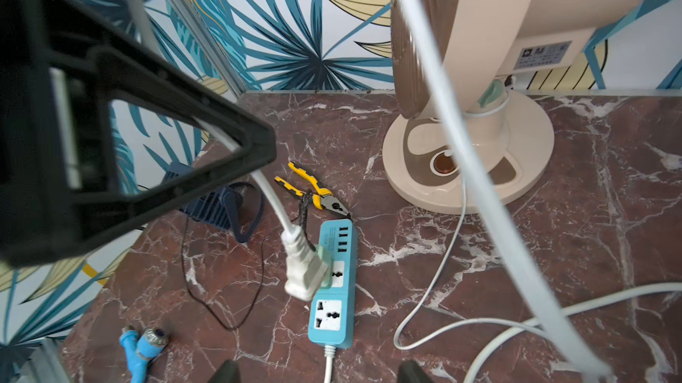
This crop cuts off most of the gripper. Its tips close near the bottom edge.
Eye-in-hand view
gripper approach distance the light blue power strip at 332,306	19.1cm
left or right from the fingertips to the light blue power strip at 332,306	right
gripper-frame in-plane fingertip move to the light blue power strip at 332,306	right by 1.8cm, then down by 14.7cm
